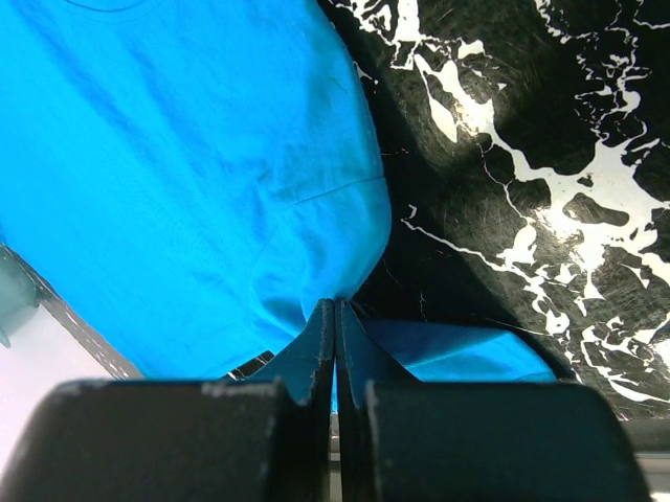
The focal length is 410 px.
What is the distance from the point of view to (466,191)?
147 mm

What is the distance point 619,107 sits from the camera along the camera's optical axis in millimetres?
107

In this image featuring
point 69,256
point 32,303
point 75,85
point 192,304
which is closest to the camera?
point 75,85

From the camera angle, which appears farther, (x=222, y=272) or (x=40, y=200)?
(x=40, y=200)

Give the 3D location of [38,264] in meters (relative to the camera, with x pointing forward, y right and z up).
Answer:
(0.580, -0.431, -0.012)

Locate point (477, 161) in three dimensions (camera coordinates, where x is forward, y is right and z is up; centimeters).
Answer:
(13.8, 4.7, 3.2)

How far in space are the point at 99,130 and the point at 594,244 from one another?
0.915 ft

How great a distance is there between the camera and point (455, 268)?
169 mm

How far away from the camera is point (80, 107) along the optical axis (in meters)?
0.256

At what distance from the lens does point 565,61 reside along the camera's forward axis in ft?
0.355

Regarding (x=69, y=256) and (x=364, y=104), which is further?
(x=69, y=256)

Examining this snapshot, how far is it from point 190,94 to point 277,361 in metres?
0.154

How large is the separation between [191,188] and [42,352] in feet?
2.473

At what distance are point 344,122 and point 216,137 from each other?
8.1 cm

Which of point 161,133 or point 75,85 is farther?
point 75,85

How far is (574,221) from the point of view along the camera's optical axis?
0.430ft

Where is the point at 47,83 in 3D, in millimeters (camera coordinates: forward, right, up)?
(262, -188, 111)

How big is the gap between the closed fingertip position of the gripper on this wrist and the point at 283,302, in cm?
8.8

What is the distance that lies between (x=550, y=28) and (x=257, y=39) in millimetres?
100

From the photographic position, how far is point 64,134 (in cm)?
29.3

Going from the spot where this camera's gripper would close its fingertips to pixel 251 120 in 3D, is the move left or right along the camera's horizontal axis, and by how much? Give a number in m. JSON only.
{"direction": "left", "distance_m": 0.037}

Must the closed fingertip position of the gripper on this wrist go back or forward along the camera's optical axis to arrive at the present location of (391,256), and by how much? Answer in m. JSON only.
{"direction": "forward", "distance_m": 0.037}

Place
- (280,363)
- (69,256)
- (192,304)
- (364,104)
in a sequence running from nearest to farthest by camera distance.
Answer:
(280,363), (364,104), (192,304), (69,256)

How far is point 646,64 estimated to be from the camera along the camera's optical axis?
10.0 centimetres

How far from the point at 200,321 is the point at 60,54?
216mm

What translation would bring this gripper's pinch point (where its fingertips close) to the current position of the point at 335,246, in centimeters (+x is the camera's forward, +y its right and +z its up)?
(1.0, 0.0, 2.3)

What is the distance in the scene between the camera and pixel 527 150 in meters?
0.127
